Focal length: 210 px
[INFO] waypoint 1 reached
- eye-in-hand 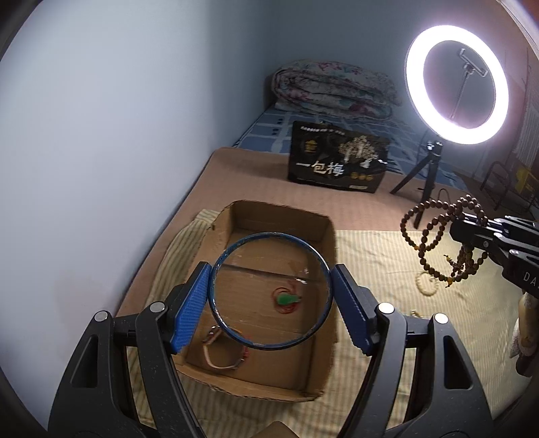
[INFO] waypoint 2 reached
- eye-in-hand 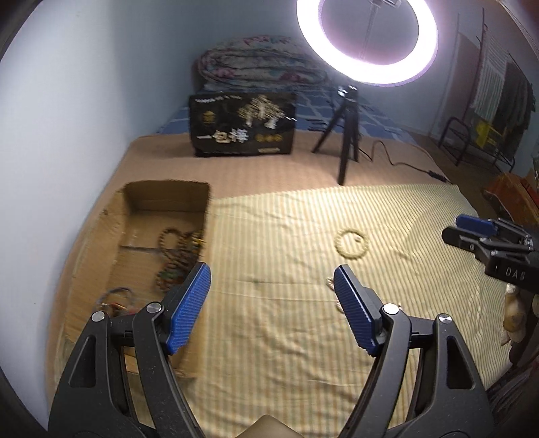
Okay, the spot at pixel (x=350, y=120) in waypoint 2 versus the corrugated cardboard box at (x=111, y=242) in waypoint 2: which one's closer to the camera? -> the corrugated cardboard box at (x=111, y=242) in waypoint 2
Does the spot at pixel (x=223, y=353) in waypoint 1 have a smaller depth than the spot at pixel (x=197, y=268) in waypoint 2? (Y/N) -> N
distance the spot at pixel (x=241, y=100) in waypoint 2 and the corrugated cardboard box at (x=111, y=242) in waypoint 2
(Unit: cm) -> about 35.8 centimeters
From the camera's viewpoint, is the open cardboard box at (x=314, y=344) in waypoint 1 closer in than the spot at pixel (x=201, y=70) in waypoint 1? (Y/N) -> Y
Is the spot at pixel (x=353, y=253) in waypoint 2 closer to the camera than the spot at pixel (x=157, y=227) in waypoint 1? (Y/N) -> Y
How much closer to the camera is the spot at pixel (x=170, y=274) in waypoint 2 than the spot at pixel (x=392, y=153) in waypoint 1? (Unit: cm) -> 48.3 centimeters
